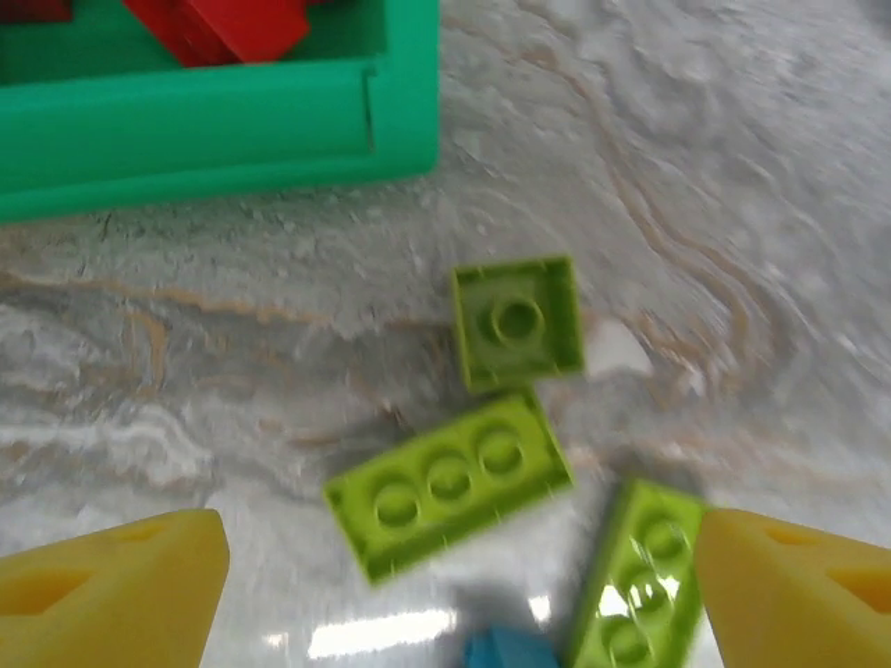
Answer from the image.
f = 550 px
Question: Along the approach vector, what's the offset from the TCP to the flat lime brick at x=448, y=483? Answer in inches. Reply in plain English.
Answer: The approach depth from the fingertips to the flat lime brick at x=448, y=483 is about 2.0 in.

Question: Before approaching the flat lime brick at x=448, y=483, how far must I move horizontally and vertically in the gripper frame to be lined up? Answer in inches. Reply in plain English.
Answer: To line the gripper up with the flat lime brick at x=448, y=483 in its own frame, it should move 0.1 in to the left and 1.2 in down.

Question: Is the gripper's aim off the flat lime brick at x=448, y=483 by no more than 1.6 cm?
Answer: nope

